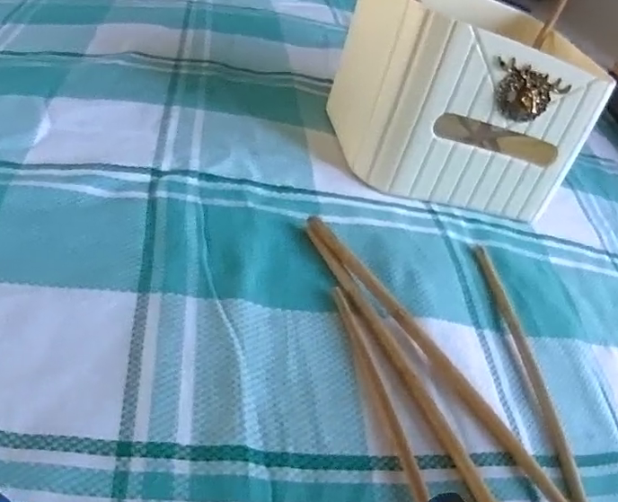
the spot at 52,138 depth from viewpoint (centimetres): 31.2
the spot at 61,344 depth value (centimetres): 20.8
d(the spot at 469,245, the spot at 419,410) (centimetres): 14.0
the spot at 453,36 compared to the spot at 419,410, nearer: spot at 419,410
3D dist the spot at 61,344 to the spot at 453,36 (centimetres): 25.4
